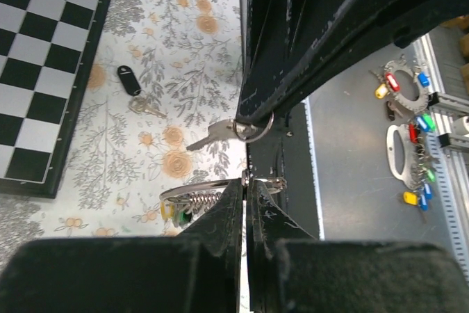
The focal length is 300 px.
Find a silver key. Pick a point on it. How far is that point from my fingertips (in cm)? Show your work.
Where the fingertips would meet: at (248, 187), depth ≈ 14.9 cm
Silver key: at (140, 106), depth ≈ 42.3 cm
Ahead = object depth − fingertip depth = 42.3 − 14.9 = 27.4 cm
Right of the fingertips ≈ -15.8 cm
Down from the fingertips ≈ -8.0 cm
Straight-line distance = √(ahead² + right² + down²) = √(27.4² + (-15.8)² + (-8.0)²) = 32.6 cm
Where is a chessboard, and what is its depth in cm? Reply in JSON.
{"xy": [31, 20], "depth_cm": 37.5}
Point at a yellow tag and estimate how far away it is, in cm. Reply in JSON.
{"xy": [381, 92], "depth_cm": 66.7}
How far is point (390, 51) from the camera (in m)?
0.74
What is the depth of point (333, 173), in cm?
53.8
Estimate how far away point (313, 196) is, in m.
0.50
